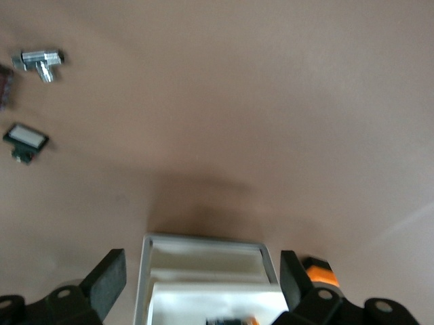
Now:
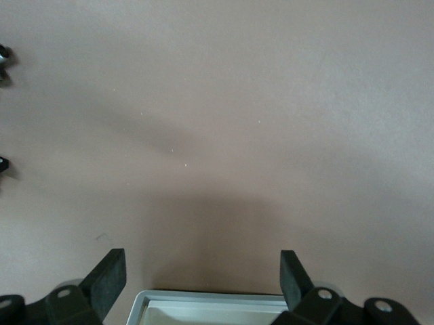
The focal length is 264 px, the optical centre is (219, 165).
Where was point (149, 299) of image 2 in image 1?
[152, 239]
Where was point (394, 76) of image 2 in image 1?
[350, 118]
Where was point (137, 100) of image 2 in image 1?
[169, 108]
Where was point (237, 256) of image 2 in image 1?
[220, 215]
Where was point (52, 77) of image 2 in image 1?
[99, 80]
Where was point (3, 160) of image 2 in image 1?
[45, 139]
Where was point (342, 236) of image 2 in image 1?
[291, 208]
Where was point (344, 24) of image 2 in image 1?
[329, 81]
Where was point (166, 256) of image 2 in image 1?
[169, 212]
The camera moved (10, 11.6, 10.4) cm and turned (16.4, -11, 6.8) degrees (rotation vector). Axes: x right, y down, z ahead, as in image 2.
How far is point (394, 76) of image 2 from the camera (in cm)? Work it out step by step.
Match in image 1: (350, 118)
Lens distortion: small
Corrected for the turn = (350, 118) rotated by (-16.4, 11, -6.8) degrees = (414, 173)
Disparity in y = 173 − 76 = 97 px
Pixels from centre = 173 − 165 = 8 px
Depth = (focal length × move down − pixels from centre × move ahead) / disparity = (264 × 11.6 − 8 × 10.4) / 97 = (3062.4 − 83.2) / 97 = 2979.2 / 97 = 30.7 cm
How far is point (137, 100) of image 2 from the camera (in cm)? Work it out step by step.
Match in image 1: (169, 108)
Lens distortion: small
Corrected for the turn = (169, 108) rotated by (-16.4, 11, -6.8) degrees = (219, 188)
Disparity in y = 188 − 100 = 88 px
Pixels from centre = 188 − 165 = 23 px
Depth = (focal length × move down − pixels from centre × move ahead) / disparity = (264 × 11.6 − 23 × 10.4) / 88 = (3062.4 − 239.2) / 88 = 2823.2 / 88 = 32.1 cm
